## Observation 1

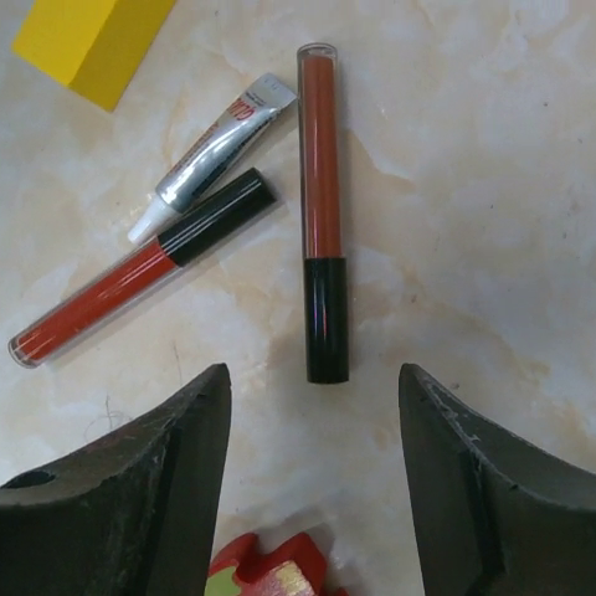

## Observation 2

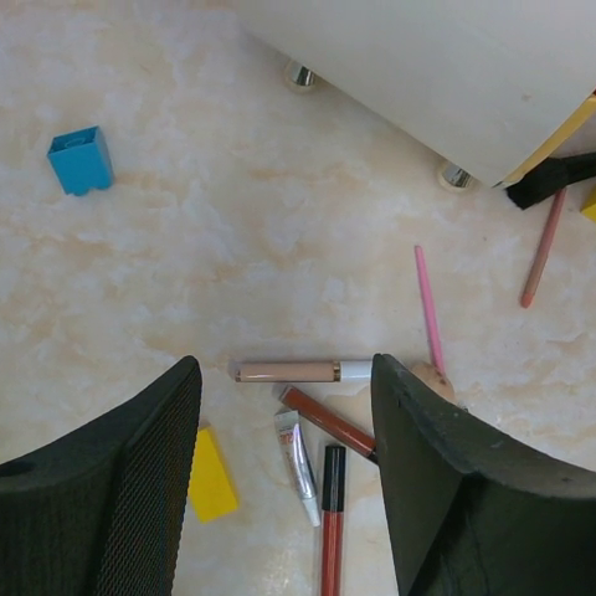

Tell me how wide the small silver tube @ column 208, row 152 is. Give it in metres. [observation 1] 0.013 meters
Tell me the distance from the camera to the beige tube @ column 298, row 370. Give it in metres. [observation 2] 0.337 meters
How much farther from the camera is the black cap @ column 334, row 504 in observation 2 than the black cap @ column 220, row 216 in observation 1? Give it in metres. 0.157 meters
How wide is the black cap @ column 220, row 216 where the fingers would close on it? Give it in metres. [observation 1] 0.013 meters
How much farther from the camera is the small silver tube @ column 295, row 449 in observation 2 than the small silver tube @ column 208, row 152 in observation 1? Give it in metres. 0.161 meters
